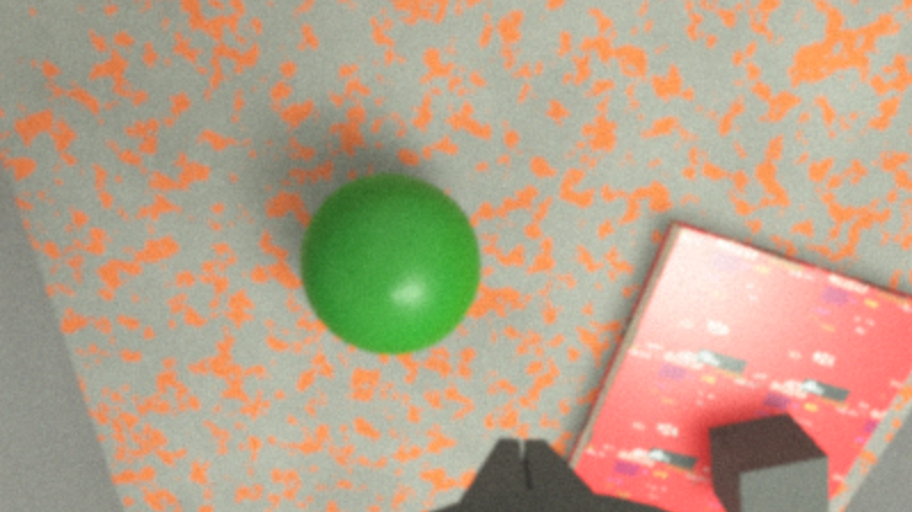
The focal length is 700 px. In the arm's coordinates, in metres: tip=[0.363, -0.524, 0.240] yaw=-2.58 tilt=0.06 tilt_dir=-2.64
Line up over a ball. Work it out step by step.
Ball: at (389, 264)
Where the gripper would land: (481, 264)
Offset right in the picture ≈ -0.034 m
Offset up in the picture ≈ 0.020 m
Picture right, in the arm's axes = (cos(yaw), sin(yaw)) = (cos(-2.58), sin(-2.58)) = (-0.846, -0.533)
Picture up, in the arm's axes = (-sin(yaw), cos(yaw)) = (0.533, -0.846)
Move = offset right × picture right + offset up × picture up = -0.034 × (-0.846, -0.533) + 0.020 × (0.533, -0.846) = (0.039, 0.001) m
New position = tip + move = (0.363, -0.524) + (0.039, 0.001) = (0.402, -0.523) m
Distance to move = √(0.039² + 0.001²) = 0.039 m
Lined up to begin with (within 0.02 m)? 0.039 ≥ 0.02, so no
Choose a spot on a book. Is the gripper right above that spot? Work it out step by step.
Book: at (744, 364)
Where the gripper would land: (481, 264)
Offset right in the picture ≈ 0.115 m
Offset up in the picture ≈ -0.041 m
Picture right, in the arm's axes = (cos(yaw), sin(yaw)) = (cos(-2.58), sin(-2.58)) = (-0.846, -0.533)
Picture up, in the arm's axes = (-sin(yaw), cos(yaw)) = (0.533, -0.846)
Move = offset right × picture right + offset up × picture up = 0.115 × (-0.846, -0.533) + (-0.041) × (0.533, -0.846) = (-0.119, -0.027) m
New position = tip + move = (0.363, -0.524) + (-0.119, -0.027) = (0.244, -0.551) m
Distance to move = √((-0.119)² + (-0.027)²) = 0.122 m
Lined up (within 0.02 m)? 0.122 ≥ 0.02, so no
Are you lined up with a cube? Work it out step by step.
Cube: at (769, 476)
Where the gripper would land: (481, 264)
Offset right in the picture ≈ 0.116 m
Offset up in the picture ≈ -0.075 m
Picture right, in the arm's axes = (cos(yaw), sin(yaw)) = (cos(-2.58), sin(-2.58)) = (-0.846, -0.533)
Picture up, in the arm's axes = (-sin(yaw), cos(yaw)) = (0.533, -0.846)
Move = offset right × picture right + offset up × picture up = 0.116 × (-0.846, -0.533) + (-0.075) × (0.533, -0.846) = (-0.138, 0.002) m
New position = tip + move = (0.363, -0.524) + (-0.138, 0.002) = (0.225, -0.522) m
Distance to move = √((-0.138)² + 0.002²) = 0.138 m
Lined up (within 0.02 m)? 0.138 ≥ 0.02, so no
